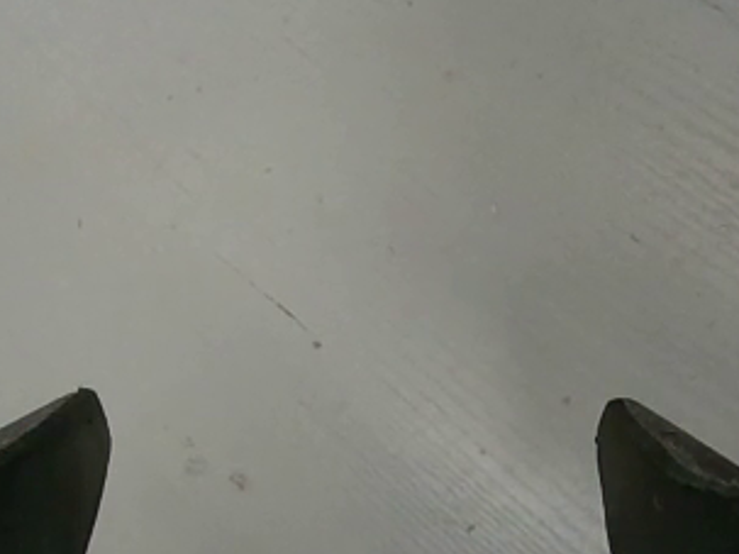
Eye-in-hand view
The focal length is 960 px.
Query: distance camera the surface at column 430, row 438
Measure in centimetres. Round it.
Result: 26 cm
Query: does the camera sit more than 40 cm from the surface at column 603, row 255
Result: nope
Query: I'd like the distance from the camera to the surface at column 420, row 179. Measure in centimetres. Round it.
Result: 26 cm
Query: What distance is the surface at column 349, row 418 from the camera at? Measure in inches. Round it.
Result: 11 in
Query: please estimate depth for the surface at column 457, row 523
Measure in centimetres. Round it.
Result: 26 cm
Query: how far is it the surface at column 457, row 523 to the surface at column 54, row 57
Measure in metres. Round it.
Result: 0.19 m
